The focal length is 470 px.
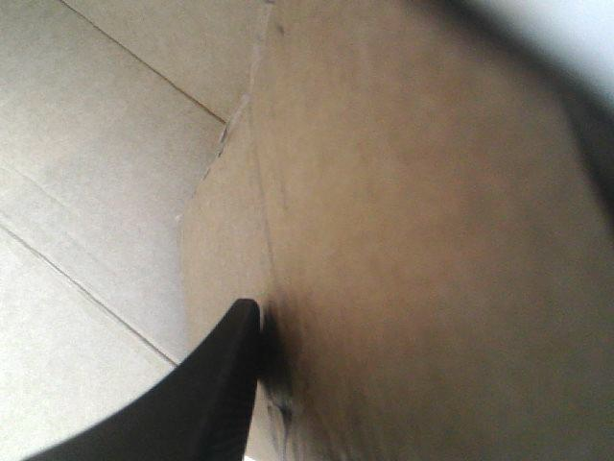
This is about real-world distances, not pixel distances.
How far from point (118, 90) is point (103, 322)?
0.107m

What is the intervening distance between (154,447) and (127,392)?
15.8 cm

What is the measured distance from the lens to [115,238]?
0.212 meters

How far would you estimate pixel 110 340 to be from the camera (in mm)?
204

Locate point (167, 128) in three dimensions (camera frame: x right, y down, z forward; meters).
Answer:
(-0.065, -0.038, 0.223)

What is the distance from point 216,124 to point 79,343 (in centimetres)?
11.3

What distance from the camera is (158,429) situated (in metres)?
0.066

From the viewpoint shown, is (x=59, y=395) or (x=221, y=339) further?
(x=59, y=395)

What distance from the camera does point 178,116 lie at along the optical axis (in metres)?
0.225

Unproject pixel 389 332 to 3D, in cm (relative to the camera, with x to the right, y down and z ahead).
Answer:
(1.3, 1.9, 7.1)

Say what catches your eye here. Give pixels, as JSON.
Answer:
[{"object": "board", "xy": [403, 221]}]

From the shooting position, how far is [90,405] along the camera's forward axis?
0.199m

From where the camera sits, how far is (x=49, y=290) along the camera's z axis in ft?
0.680

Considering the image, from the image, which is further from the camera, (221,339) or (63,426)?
(63,426)

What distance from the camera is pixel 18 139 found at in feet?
0.722

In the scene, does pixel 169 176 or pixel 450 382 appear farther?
pixel 169 176

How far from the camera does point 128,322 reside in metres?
0.206

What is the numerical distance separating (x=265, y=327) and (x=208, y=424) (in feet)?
0.163
